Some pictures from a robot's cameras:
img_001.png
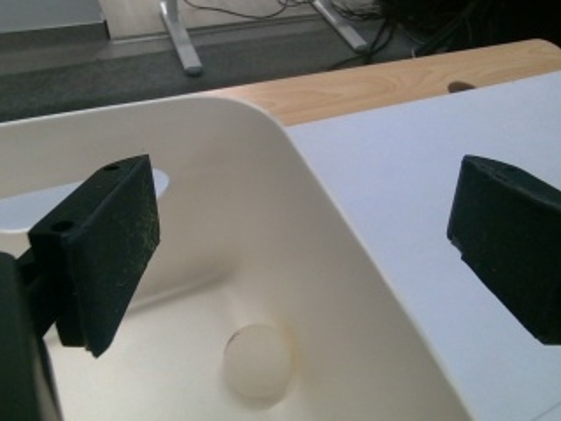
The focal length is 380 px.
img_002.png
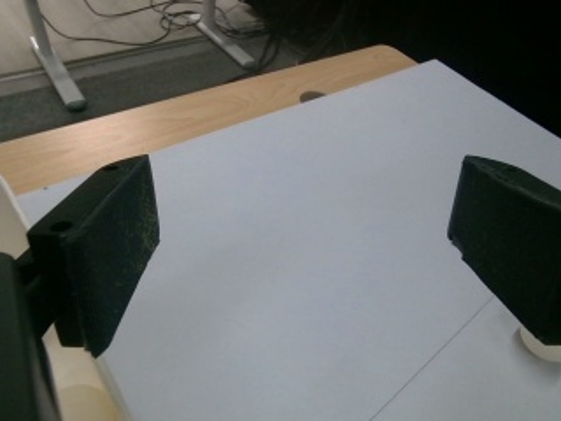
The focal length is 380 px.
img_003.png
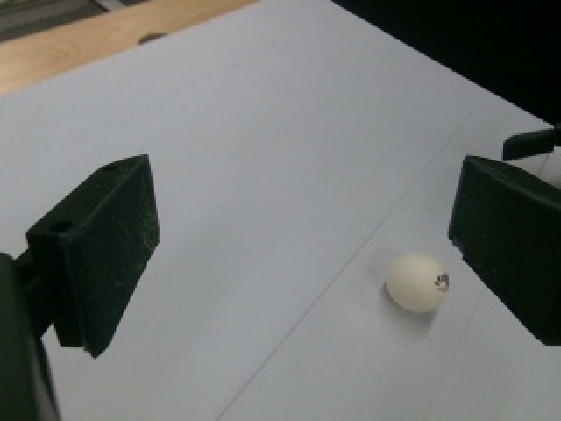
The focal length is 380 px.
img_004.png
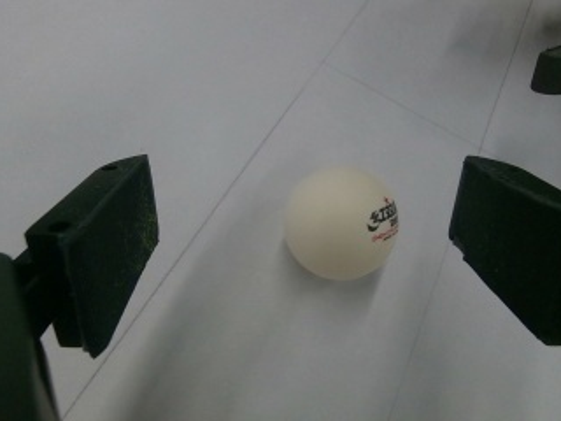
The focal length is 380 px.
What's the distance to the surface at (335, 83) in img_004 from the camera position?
From where the picture was taken, the surface at (335, 83) in img_004 is about 7.7 inches away.
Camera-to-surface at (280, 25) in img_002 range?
The z-distance from the camera to the surface at (280, 25) in img_002 is 81.3 inches.
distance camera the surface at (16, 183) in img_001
The surface at (16, 183) in img_001 has a depth from the camera of 6.4 inches.
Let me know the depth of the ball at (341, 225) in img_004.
The ball at (341, 225) in img_004 appears at a camera distance of 4.6 inches.
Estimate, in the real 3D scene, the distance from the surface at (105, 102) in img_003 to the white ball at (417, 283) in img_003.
The segment joining the surface at (105, 102) in img_003 and the white ball at (417, 283) in img_003 has a length of 11.6 inches.
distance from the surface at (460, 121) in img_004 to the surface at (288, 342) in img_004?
From the surface at (460, 121) in img_004 to the surface at (288, 342) in img_004 it is 5.8 inches.
